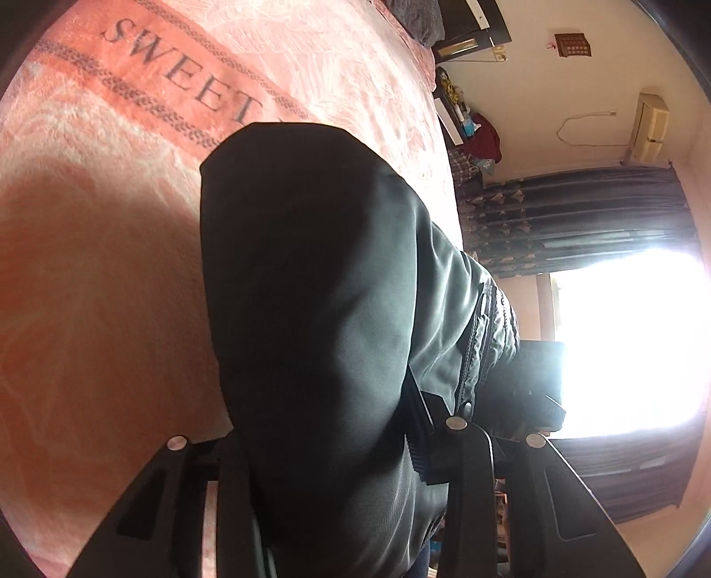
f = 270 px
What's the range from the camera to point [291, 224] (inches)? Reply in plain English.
Point [291, 224] appears at a camera distance of 3 in.
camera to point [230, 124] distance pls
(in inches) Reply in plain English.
The z-distance from the camera to point [230, 124] is 7 in.
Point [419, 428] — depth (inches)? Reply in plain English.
In camera coordinates, point [419, 428] has a depth of 3 in.
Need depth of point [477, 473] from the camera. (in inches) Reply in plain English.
The distance between the lens and point [477, 473] is 2 in.
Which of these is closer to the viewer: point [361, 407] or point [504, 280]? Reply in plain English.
Of point [361, 407] and point [504, 280], nearest the camera position is point [361, 407].
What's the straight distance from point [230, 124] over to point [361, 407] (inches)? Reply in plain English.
Point [230, 124] and point [361, 407] sit about 9 in from each other.
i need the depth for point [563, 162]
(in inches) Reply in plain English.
The scene depth at point [563, 162] is 70 in.
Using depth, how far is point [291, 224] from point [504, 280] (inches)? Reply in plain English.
A string stretched from point [291, 224] to point [504, 280] would measure 99 in.
